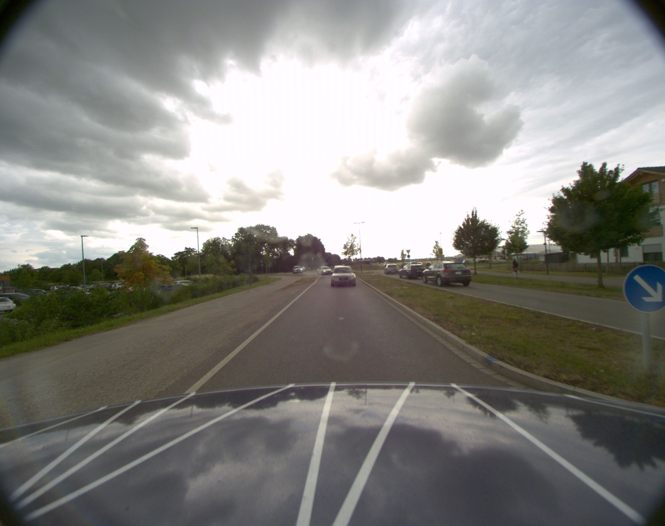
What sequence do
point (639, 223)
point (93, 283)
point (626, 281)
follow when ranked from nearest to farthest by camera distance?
point (639, 223)
point (626, 281)
point (93, 283)

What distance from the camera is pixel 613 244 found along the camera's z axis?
12.2 meters

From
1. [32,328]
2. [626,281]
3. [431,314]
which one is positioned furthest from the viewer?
[626,281]

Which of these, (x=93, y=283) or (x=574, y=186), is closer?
(x=574, y=186)

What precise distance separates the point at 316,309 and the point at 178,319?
5.42 meters

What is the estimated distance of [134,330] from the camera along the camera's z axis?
767 cm

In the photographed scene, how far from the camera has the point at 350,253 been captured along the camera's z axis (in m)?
59.8

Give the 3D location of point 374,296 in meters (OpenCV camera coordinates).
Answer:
(2.05, 1.53, 11.81)

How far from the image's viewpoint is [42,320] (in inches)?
389

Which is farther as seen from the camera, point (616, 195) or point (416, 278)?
point (416, 278)

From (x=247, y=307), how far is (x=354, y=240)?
167ft

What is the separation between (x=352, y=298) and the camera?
11.2 m

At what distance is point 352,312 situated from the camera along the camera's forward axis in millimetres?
7982

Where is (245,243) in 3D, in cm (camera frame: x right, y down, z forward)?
(-2815, -713, 7443)

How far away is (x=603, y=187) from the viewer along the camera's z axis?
1198 cm

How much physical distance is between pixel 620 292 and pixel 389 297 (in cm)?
1225

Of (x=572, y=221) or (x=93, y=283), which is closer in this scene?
(x=572, y=221)

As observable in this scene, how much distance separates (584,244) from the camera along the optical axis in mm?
12466

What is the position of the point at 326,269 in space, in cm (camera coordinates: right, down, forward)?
(-118, 63, 3945)

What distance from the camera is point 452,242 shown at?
25.7 m

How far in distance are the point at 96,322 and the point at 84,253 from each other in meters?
30.8

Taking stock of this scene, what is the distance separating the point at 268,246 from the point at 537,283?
7348cm

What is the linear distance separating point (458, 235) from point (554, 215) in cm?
1096
